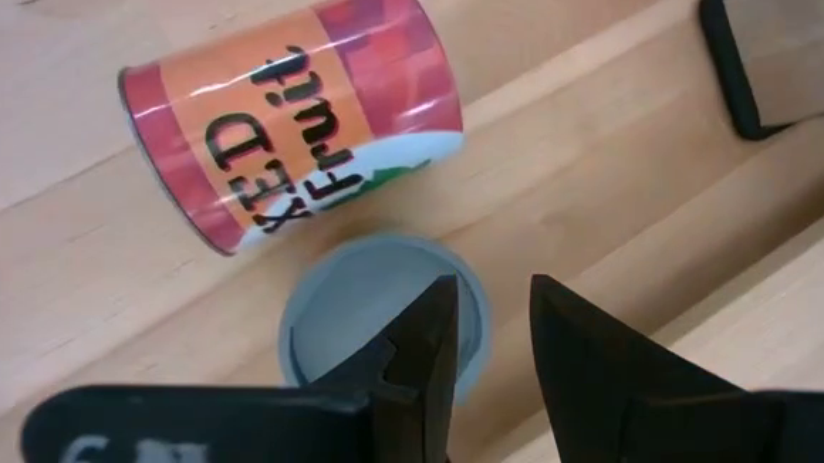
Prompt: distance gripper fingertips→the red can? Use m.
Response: 0.070 m

